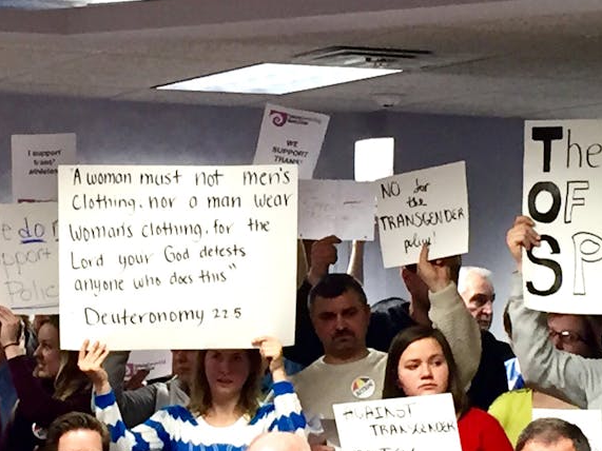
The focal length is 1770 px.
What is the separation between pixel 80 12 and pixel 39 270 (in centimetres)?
125

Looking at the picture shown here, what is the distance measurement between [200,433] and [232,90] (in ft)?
14.5

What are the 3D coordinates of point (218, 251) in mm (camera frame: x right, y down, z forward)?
(-227, 71, 4891)

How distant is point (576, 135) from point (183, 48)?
2932mm

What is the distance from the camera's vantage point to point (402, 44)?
7304 millimetres

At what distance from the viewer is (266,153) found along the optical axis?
19.6 ft

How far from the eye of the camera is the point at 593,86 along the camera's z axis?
337 inches

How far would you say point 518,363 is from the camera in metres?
4.89

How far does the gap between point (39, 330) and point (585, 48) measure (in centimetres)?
279

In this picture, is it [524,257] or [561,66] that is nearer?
[524,257]

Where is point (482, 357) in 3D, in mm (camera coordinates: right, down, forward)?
(566, 415, 5585)

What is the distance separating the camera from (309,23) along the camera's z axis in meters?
6.06

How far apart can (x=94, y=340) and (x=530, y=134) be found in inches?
51.7

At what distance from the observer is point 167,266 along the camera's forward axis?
4.89 meters

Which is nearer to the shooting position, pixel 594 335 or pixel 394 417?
pixel 394 417

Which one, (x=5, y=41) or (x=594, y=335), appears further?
(x=5, y=41)

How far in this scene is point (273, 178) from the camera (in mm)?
4877

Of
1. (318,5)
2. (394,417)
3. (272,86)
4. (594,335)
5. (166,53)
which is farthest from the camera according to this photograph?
(272,86)

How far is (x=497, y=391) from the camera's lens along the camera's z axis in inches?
219

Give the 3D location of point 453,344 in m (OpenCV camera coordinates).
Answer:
(0.42, 0.33, 4.97)

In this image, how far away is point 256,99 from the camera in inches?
366

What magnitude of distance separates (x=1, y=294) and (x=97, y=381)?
0.78 metres

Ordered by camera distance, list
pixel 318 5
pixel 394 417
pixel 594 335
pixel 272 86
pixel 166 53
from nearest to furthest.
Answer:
pixel 394 417, pixel 594 335, pixel 318 5, pixel 166 53, pixel 272 86
